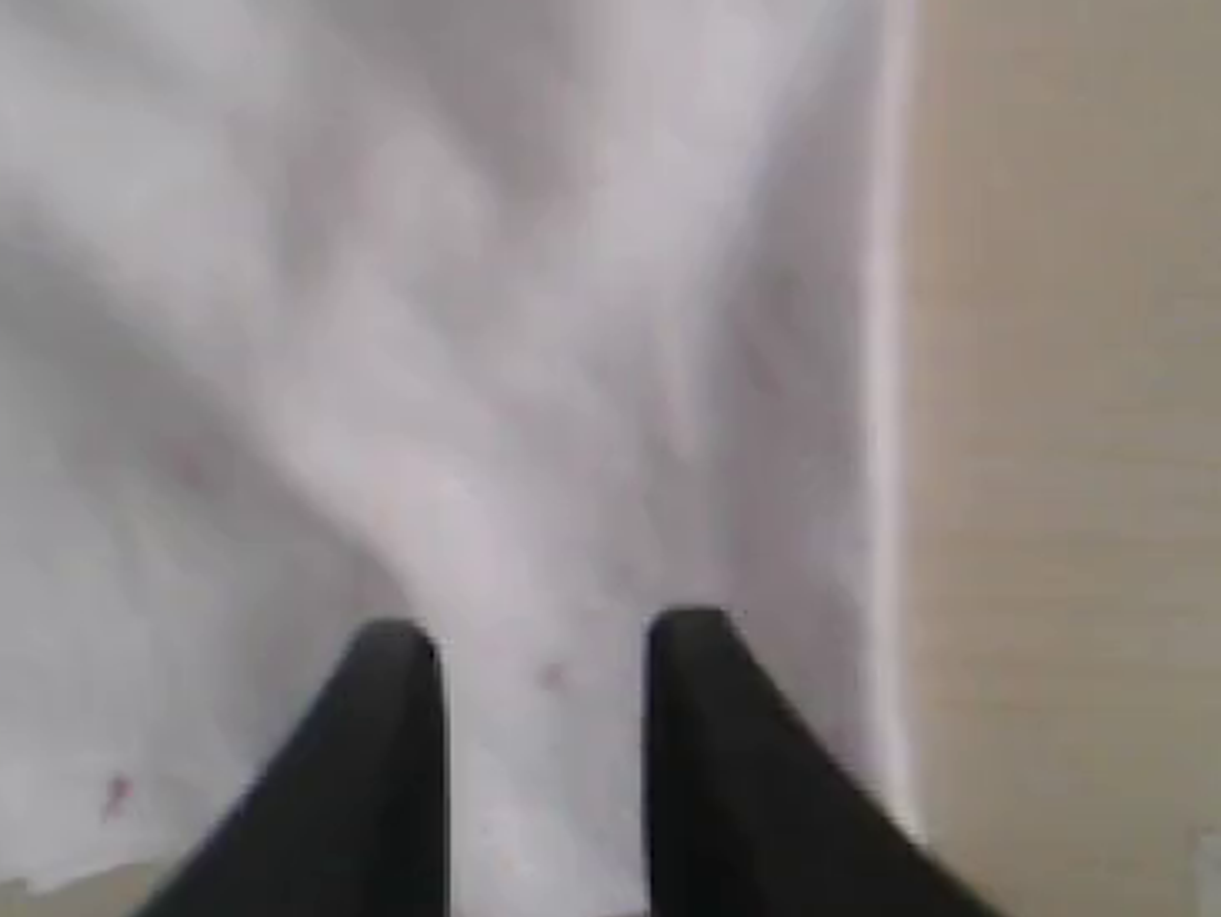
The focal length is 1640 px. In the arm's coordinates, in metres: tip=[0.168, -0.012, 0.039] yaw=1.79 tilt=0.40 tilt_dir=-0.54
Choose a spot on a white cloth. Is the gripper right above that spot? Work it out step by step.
White cloth: pixel (181, 105)
Going straight down, the gripper lands at: (657, 355)
Offset right in the picture ≈ -0.047 m
Offset up in the picture ≈ 0.020 m
Picture right, in the arm's axes = (cos(yaw), sin(yaw)) = (cos(1.79), sin(1.79)) = (-0.217, 0.976)
Picture up, in the arm's axes = (-sin(yaw), cos(yaw)) = (-0.976, -0.217)
Move = offset right * picture right + offset up * picture up = -0.047 * (-0.217, 0.976) + 0.020 * (-0.976, -0.217) = (-0.009, -0.050) m
Target = tip + move = (0.168, -0.012) + (-0.009, -0.050) = (0.159, -0.062) m
Length of the move = sqrt((-0.009)^2 + (-0.050)^2) = 0.051 m
Lined up (within 0.02 m)? 0.051 >= 0.02, so no
